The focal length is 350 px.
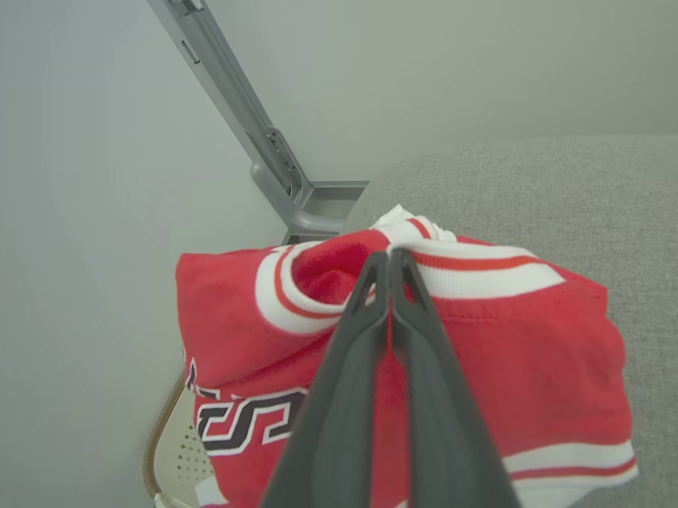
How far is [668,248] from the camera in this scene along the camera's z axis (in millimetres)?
183

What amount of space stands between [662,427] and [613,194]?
0.501 feet

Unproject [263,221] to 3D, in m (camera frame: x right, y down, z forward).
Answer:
(-0.145, -0.062, 0.678)

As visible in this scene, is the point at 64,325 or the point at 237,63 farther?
the point at 237,63

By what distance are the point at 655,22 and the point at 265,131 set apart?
634mm

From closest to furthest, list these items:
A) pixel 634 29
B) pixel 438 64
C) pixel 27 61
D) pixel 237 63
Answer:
pixel 27 61
pixel 634 29
pixel 438 64
pixel 237 63

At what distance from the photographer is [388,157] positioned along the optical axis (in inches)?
27.45

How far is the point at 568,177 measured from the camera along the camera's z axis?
0.24m

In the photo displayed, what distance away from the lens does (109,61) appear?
16.04 inches

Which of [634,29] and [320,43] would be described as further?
[320,43]

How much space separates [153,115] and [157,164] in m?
0.06

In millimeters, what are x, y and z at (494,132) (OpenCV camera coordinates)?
(269, -211, 568)

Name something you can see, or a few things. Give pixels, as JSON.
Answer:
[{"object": "garment", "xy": [530, 360]}]

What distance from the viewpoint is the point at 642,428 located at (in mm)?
143

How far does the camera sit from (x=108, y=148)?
1.377 feet

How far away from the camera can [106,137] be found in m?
0.42

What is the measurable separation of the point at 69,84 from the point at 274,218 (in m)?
0.38

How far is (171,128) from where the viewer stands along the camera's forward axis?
49.1 cm
